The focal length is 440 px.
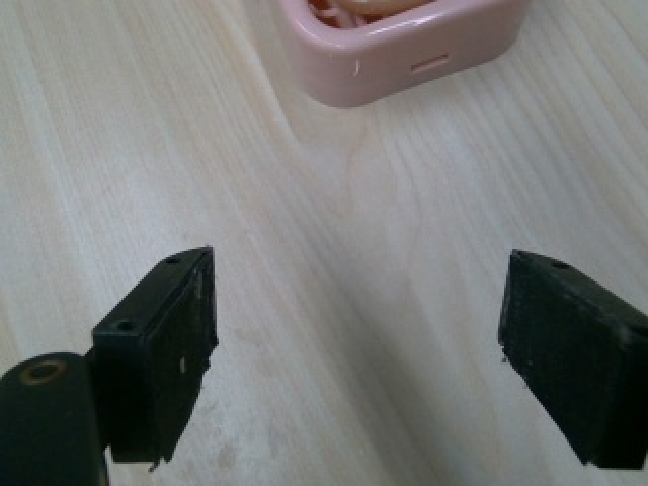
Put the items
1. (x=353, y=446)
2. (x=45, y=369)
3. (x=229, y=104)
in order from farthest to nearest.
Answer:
(x=229, y=104)
(x=353, y=446)
(x=45, y=369)

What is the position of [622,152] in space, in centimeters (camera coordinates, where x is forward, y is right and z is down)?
(15.4, 10.4, -3.1)

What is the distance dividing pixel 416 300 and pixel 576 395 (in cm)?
7.8

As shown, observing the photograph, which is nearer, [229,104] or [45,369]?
[45,369]

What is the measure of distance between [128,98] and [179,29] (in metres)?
0.034

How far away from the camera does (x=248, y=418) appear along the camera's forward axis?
0.485 feet

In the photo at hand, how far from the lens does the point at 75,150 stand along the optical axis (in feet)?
0.546

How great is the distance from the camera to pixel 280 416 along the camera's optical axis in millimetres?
147

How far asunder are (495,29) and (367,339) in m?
0.111

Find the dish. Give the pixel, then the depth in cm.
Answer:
(373,77), 14.7 cm

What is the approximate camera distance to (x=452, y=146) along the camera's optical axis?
6.23 inches

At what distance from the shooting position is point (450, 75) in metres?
0.163

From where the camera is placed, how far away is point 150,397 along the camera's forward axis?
0.066 metres

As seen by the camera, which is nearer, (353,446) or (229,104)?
(353,446)

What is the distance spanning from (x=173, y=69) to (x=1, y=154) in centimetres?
7.5

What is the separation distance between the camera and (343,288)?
0.153 m

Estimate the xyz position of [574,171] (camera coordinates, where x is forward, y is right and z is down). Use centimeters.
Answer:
(15.4, 8.7, -2.5)

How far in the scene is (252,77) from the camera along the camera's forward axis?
16.7cm
